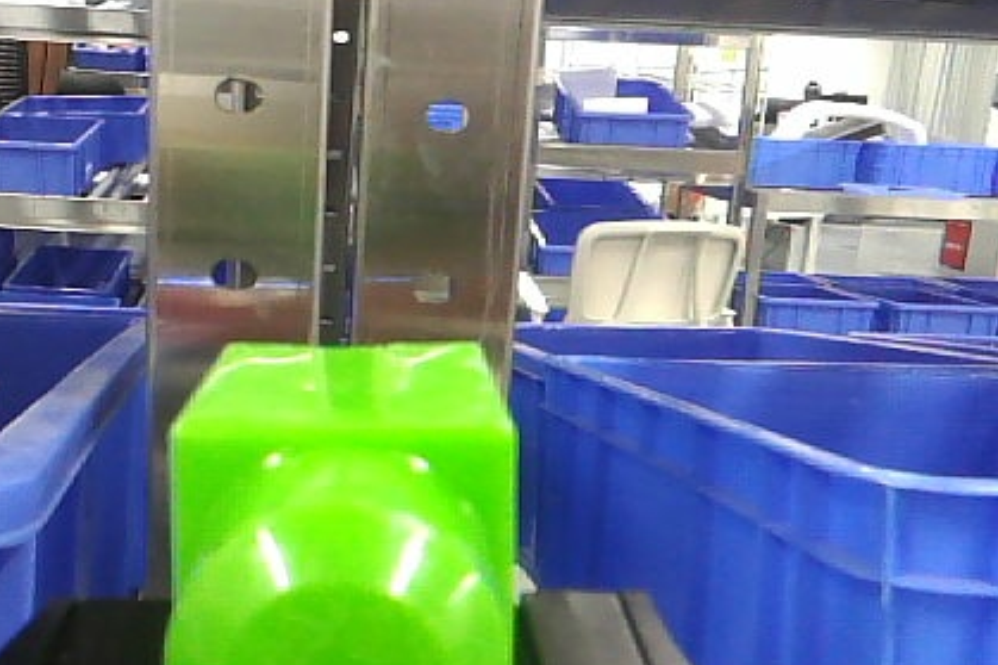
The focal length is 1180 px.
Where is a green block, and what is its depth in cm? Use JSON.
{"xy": [344, 475], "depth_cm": 9.6}
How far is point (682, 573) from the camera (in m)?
0.471
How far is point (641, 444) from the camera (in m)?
0.518
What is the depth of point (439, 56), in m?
0.318
